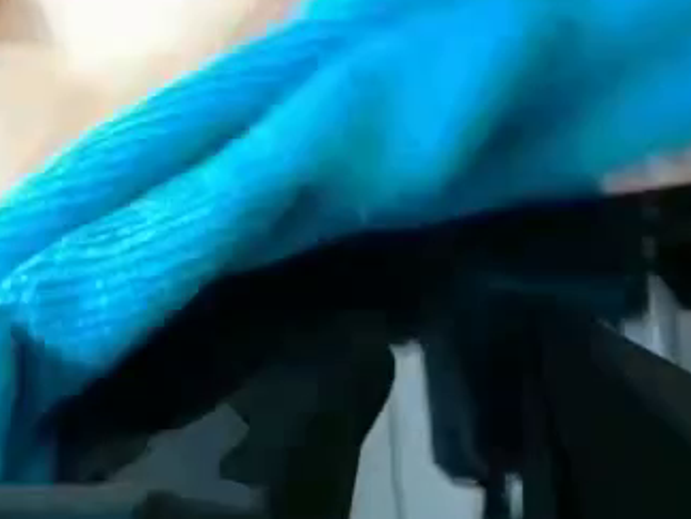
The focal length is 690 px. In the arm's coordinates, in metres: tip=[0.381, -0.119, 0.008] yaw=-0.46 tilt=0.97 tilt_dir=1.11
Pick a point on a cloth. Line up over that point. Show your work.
Cloth: at (468, 80)
Spot straight below the gripper: (453, 355)
Error right in the image ≈ -0.001 m
Error up in the image ≈ 0.020 m
Image right, in the arm's axes = (cos(yaw), sin(yaw)) = (cos(-0.46), sin(-0.46)) = (0.896, -0.444)
Image up, in the arm's axes = (-sin(yaw), cos(yaw)) = (0.444, 0.896)
Move = error right × image right + error up × image up = -0.001 × (0.896, -0.444) + 0.020 × (0.444, 0.896) = (0.008, 0.018) m
Target = tip + move = (0.381, -0.119) + (0.008, 0.018) = (0.389, -0.101) m
Distance to move = √(0.008² + 0.018²) = 0.01970 m
Lined up before the move (within 0.02 m)? 0.01970 < 0.02, so yes
